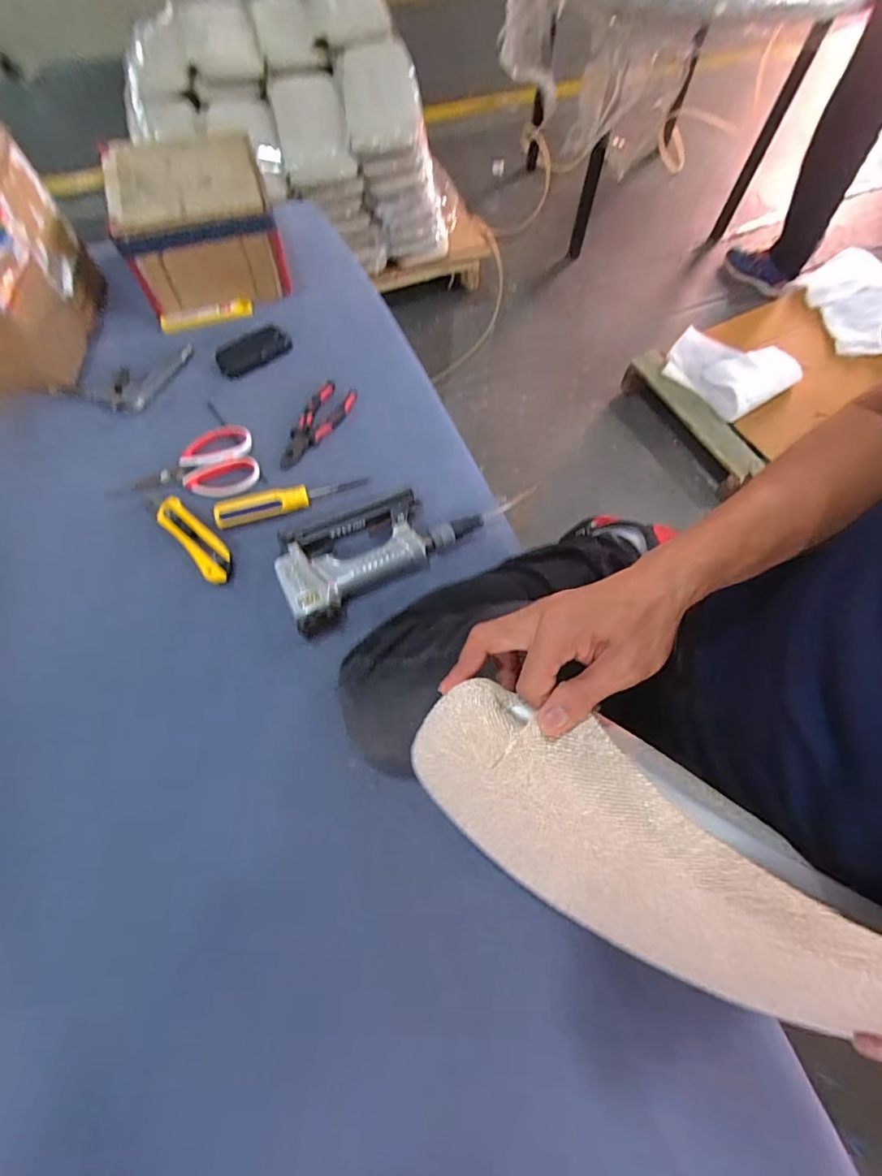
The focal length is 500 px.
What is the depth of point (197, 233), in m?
0.688
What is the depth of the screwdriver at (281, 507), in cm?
63.0
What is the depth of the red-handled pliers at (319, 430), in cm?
68.4
